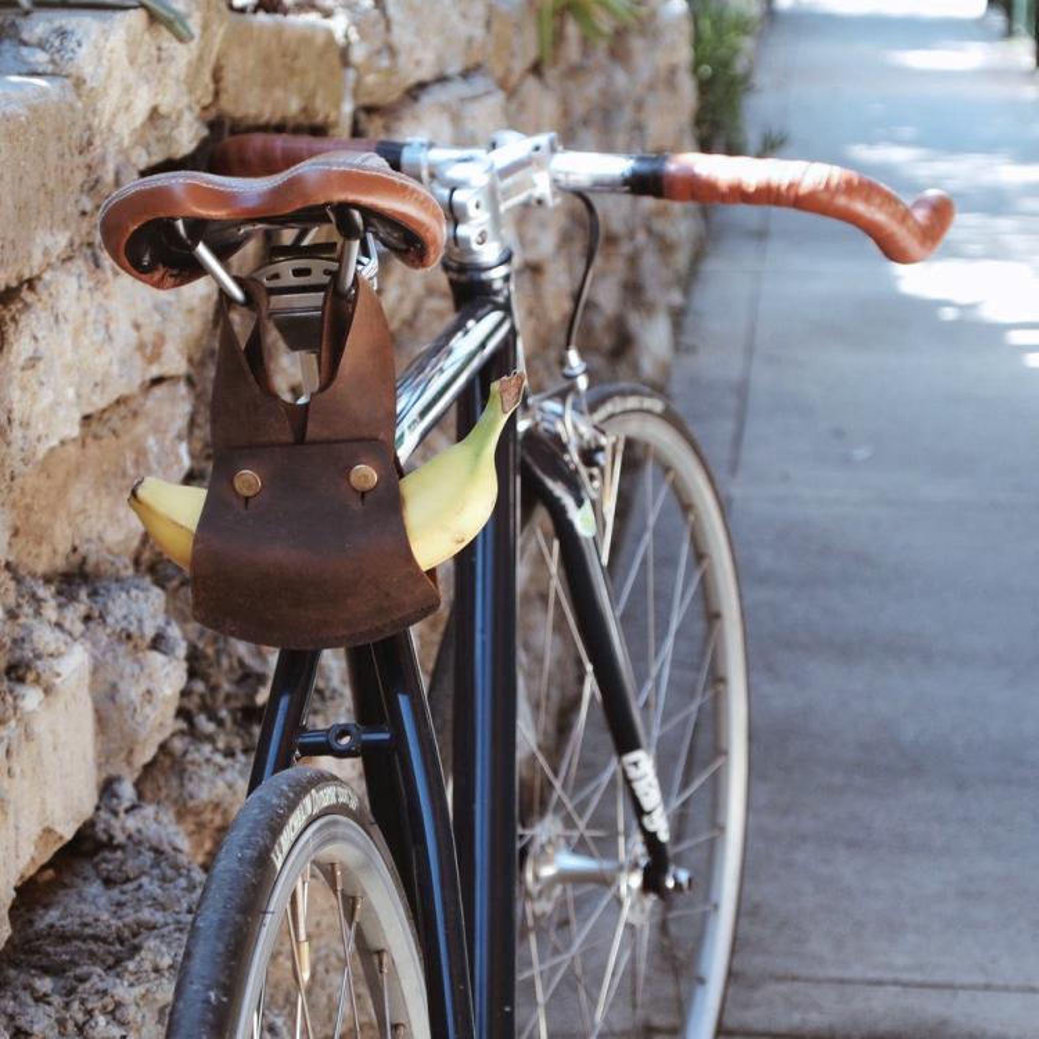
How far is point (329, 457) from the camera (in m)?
1.76
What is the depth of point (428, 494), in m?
1.78
